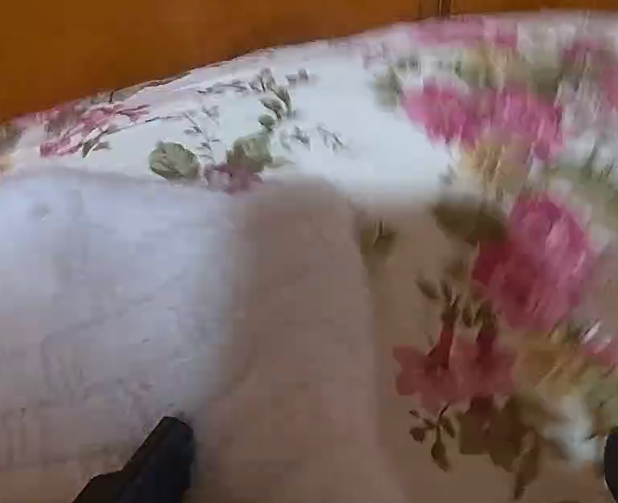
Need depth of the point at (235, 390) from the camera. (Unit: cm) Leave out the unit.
11.4
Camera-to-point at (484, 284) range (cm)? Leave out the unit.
13.7
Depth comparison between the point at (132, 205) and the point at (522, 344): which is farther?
point at (132, 205)
